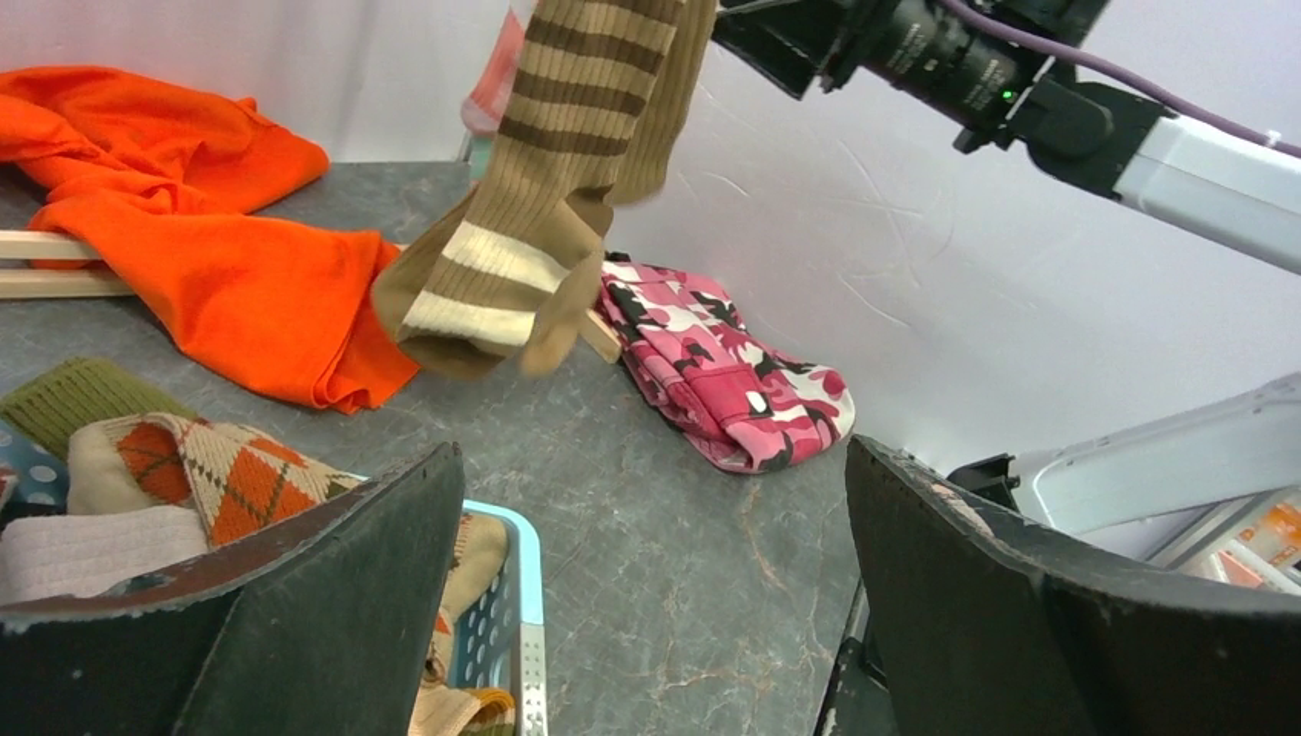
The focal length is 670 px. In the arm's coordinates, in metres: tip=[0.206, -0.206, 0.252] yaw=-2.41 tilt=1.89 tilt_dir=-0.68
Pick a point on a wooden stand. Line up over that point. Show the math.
Wooden stand: at (25, 246)
Going straight down, the gripper lands: below the image
Error right in the image: about -0.315 m
Error up in the image: about 0.252 m
Image right, in the arm's axes = (cos(yaw), sin(yaw)) = (cos(-2.41), sin(-2.41)) = (-0.744, -0.668)
Image up, in the arm's axes = (-sin(yaw), cos(yaw)) = (0.668, -0.744)
Move = error right * image right + error up * image up = -0.315 * (-0.744, -0.668) + 0.252 * (0.668, -0.744) = (0.403, 0.023) m
Goal = tip + move = (0.206, -0.206) + (0.403, 0.023) = (0.609, -0.183) m
Length of the move = sqrt(0.403^2 + 0.023^2) = 0.404 m
Lined up before the move (within 0.02 m)? 0.404 >= 0.02, so no
